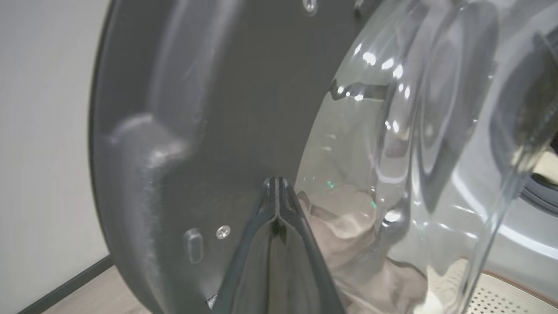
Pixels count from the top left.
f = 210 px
the spot at column 497, row 294 depth value (inches)	16
the spot at column 495, row 277 camera distance (inches)	16
